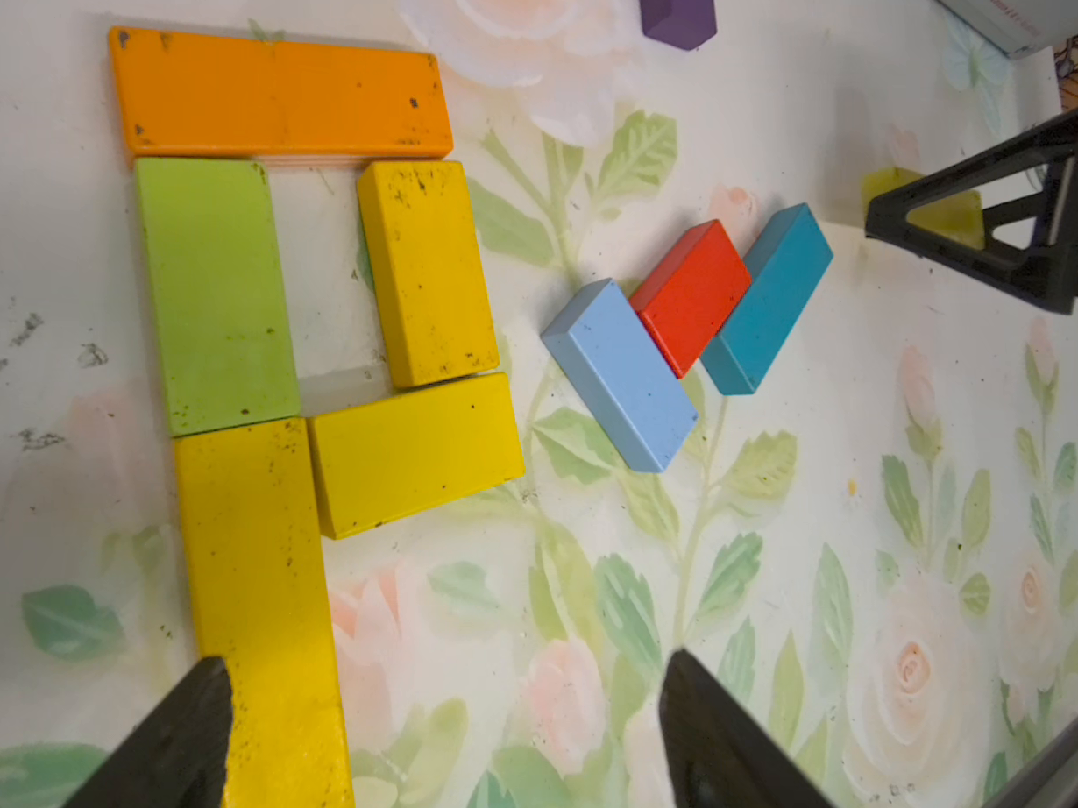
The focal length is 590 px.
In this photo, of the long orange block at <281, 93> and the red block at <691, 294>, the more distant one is the red block.
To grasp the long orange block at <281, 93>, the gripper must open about 3 cm.
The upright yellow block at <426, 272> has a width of 3 cm.
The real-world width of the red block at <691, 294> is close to 4 cm.
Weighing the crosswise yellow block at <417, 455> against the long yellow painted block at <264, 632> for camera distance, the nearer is the long yellow painted block.
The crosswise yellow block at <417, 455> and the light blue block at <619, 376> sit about 8 cm from each other.
